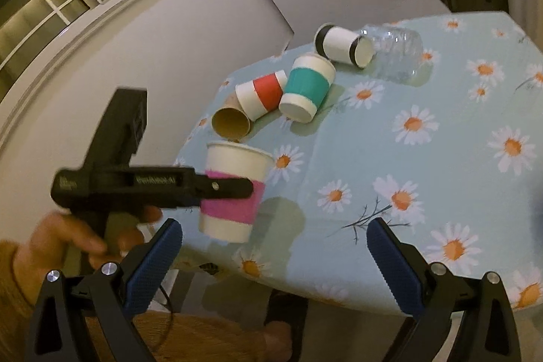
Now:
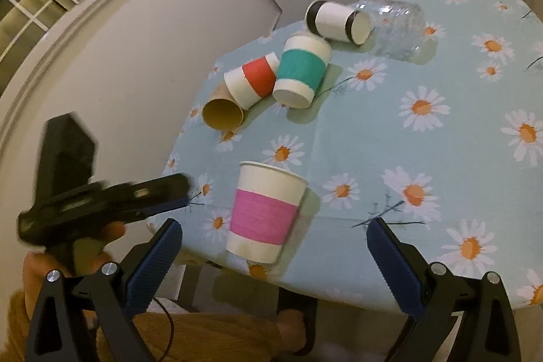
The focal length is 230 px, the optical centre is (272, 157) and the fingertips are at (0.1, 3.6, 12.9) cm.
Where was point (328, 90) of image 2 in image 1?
[329, 107]
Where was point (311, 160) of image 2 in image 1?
[308, 168]
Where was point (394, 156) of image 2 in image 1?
[385, 166]
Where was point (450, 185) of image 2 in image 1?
[435, 192]
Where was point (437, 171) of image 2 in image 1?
[424, 179]
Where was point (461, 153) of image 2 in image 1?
[447, 164]
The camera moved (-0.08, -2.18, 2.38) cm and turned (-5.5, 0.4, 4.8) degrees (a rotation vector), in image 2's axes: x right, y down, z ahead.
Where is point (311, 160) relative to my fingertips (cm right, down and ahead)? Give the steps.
Same point in image 1: (308, 168)
Lens distortion: small
With the camera's turn undone = (308, 168) rotated by (5.5, -0.4, -4.8) degrees = (306, 143)
Disparity in y = 143 − 160 = -17 px
Pixels from centre = 143 − 157 = -14 px
Depth = (focal length × move down − pixels from centre × move ahead) / disparity = (230 × (-2.18) − (-14) × 2.38) / (-17) = (-501.4 − (-33.32)) / (-17) = -468.08 / (-17) = 27.5 cm
Right of the camera = (x − centre x) × depth / focal length = (311 − 272) × 27.5 / 230 = 4.7 cm
Down from the camera = (y − centre y) × depth / focal length = (160 − 157) × 27.5 / 230 = 0.4 cm
From the fingertips = (right, down, depth) − fingertips = (4.7, 0.4, 27.5) − (0.1, 3.6, 12.9) = (4.6, -3.2, 14.6) cm
Would the fingertips close on that exact spot? no
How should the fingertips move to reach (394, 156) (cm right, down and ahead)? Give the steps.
Same point in image 1: (385, 166)
Lens distortion: noticeable, but triangulation still works here
With the camera's turn undone = (385, 166) rotated by (5.5, -0.4, -4.8) degrees = (383, 135)
Disparity in y = 135 − 156 = -21 px
Pixels from centre = 135 − 157 = -22 px
Depth = (focal length × move down − pixels from centre × move ahead) / disparity = (230 × (-2.18) − (-22) × 2.38) / (-21) = (-501.4 − (-52.36)) / (-21) = -449.04 / (-21) = 21.4 cm
Right of the camera ≈ 12.7 cm
Down from the camera ≈ -0.2 cm
From the fingertips = (right, down, depth) − fingertips = (12.7, -0.2, 21.4) − (0.1, 3.6, 12.9) = (12.6, -3.8, 8.5) cm
Would the fingertips close on that exact spot? no
